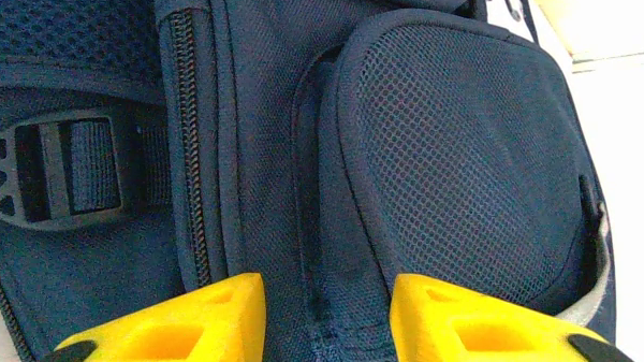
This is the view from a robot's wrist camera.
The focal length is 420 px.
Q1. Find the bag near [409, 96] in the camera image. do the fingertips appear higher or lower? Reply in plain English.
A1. The fingertips are lower in the camera image.

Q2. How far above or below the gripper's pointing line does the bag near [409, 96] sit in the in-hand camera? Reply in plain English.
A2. On the wrist cam picture, the bag near [409, 96] is away from where the fingers aim, vertically, by 2.5 cm up.

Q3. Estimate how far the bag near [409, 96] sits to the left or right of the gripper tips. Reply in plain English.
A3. Measured left/right from the fingertips, the bag near [409, 96] sits 2.5 cm right.

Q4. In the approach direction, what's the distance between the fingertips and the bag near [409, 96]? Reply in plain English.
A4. Along where the gripper points, the separation between its tips and the bag near [409, 96] is 5.9 cm.

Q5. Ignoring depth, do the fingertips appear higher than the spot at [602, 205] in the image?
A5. No.

